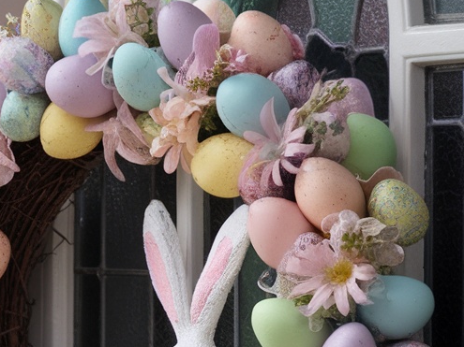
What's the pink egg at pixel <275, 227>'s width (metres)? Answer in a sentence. The span of the pink egg at pixel <275, 227> from edge to edge is 0.04 m.
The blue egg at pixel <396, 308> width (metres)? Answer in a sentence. A gripper closing on the blue egg at pixel <396, 308> needs an opening of about 0.04 m.
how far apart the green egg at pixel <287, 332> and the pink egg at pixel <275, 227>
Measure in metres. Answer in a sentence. The distance of the green egg at pixel <287, 332> from the pink egg at pixel <275, 227> is about 0.07 m.
